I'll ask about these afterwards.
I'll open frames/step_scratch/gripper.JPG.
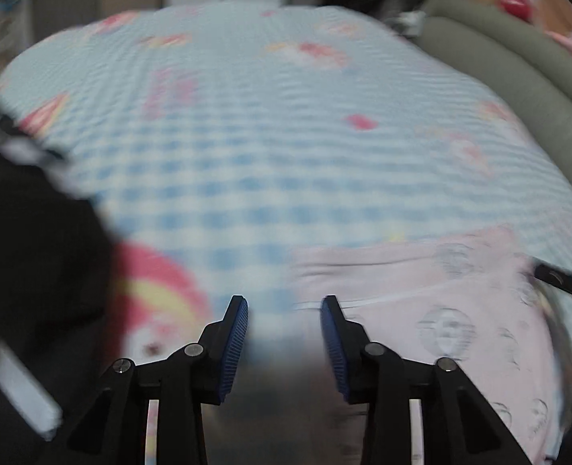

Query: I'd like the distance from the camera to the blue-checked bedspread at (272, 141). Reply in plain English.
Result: The z-distance from the camera to the blue-checked bedspread at (272, 141) is 259 mm.
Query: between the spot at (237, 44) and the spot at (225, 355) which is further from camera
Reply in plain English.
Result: Depth comparison of the spot at (237, 44) and the spot at (225, 355): the farther is the spot at (237, 44).
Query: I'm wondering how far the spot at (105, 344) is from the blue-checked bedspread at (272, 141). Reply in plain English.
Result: Measured point to point, the blue-checked bedspread at (272, 141) and the spot at (105, 344) are 241 mm apart.
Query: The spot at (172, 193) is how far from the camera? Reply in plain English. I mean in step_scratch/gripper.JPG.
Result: The image puts the spot at (172, 193) at a depth of 175 mm.
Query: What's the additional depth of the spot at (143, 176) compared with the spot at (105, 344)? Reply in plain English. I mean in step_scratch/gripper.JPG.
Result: Relative to the spot at (105, 344), the spot at (143, 176) is further back by 75 mm.
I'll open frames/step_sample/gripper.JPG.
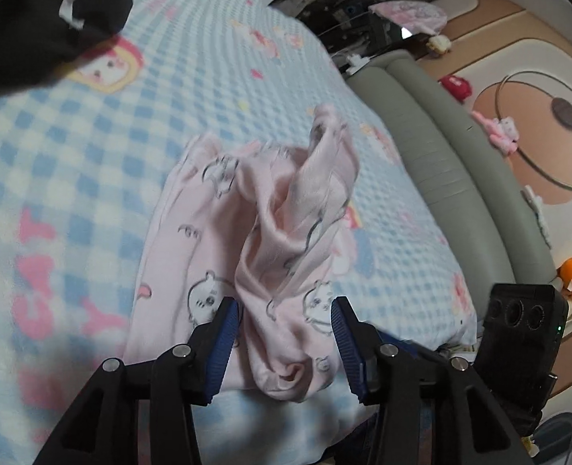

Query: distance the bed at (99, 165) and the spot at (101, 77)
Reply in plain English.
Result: distance from the bed at (99, 165) to the spot at (101, 77) is roughly 101 mm
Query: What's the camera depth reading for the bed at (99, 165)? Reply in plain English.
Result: The bed at (99, 165) appears at a camera distance of 115 mm.
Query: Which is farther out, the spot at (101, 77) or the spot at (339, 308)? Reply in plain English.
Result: From the camera's viewpoint, the farther of the spot at (101, 77) and the spot at (339, 308) is the spot at (101, 77).
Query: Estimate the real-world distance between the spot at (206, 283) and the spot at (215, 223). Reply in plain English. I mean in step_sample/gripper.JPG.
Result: The segment joining the spot at (206, 283) and the spot at (215, 223) has a length of 36 mm.
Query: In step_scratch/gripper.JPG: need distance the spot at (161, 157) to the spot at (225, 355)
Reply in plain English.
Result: The estimated distance from the spot at (225, 355) to the spot at (161, 157) is 183 mm.
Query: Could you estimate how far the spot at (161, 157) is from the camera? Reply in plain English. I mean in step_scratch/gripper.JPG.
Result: The image puts the spot at (161, 157) at a depth of 193 mm.
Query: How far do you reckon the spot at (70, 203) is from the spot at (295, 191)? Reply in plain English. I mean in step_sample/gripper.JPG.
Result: From the spot at (70, 203) to the spot at (295, 191) it is 118 mm.
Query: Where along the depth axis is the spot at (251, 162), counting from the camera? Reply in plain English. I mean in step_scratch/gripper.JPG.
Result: The spot at (251, 162) appears at a camera distance of 227 mm.
